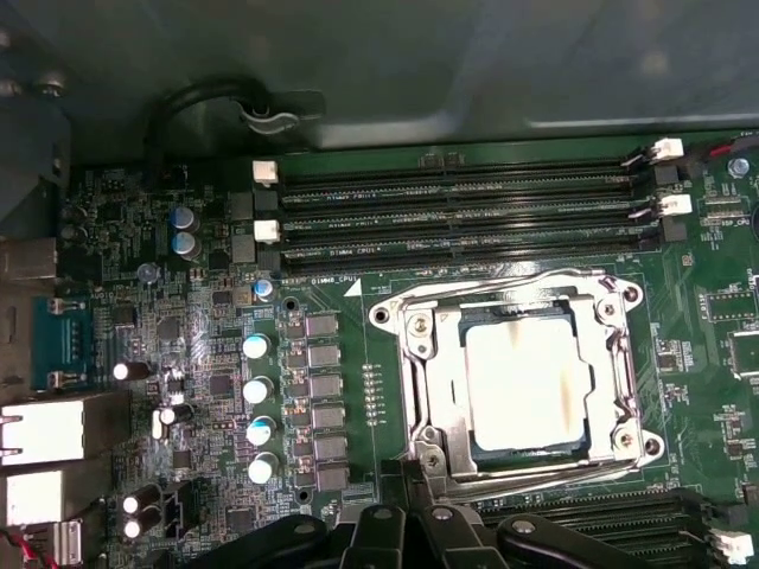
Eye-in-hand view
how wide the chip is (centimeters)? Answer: 4.5
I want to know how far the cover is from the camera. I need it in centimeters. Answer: 16.5
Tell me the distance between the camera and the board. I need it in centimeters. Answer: 15.9
